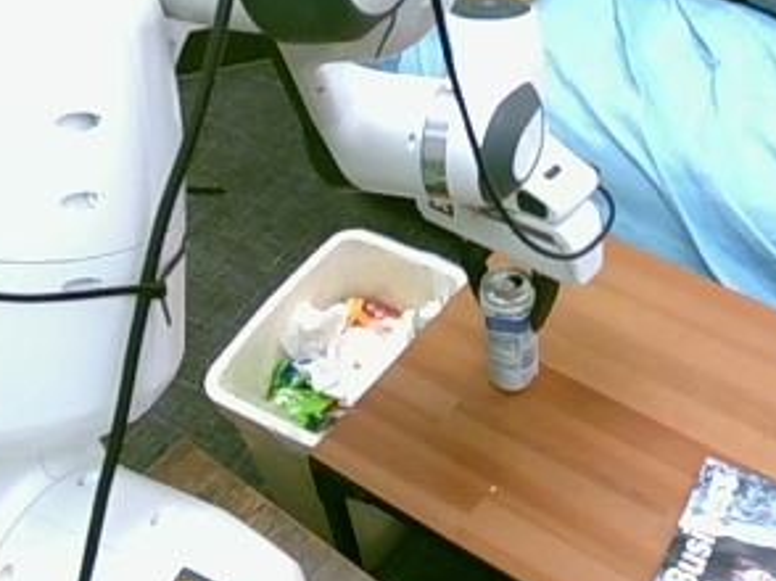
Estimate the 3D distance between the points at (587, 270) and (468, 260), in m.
0.154
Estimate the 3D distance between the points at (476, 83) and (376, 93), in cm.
7.8
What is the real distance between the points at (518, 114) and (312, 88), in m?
0.158
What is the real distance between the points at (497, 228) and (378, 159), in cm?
19.9
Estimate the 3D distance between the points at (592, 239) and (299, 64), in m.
0.338
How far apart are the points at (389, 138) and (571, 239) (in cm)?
19.9
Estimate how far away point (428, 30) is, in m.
0.611
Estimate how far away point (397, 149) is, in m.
0.797
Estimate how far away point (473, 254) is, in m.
1.043
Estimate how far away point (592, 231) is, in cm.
93.2
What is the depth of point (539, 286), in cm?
99.9
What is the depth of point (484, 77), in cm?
79.9
